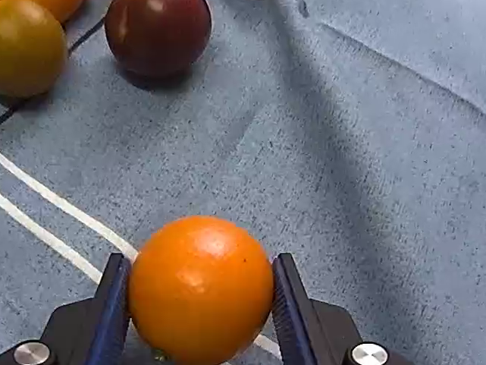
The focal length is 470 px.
In the image, should the orange fruit seen at (201, 284) move up or down to reach the yellow-green fruit seen at (20, 51)? Answer: Up.
which direction in depth does the yellow-green fruit seen at (20, 51) travel to get to the orange fruit seen at (201, 284): farther from the camera or closer to it? Answer: Closer.
Horizontally in the photo, is the path from the yellow-green fruit seen at (20, 51) to the orange fruit seen at (201, 284) to the right or to the left? Answer: Right.
So the gripper opens to 6 centimeters. Is the orange fruit seen at (201, 284) narrow enough for it? Answer: Yes.
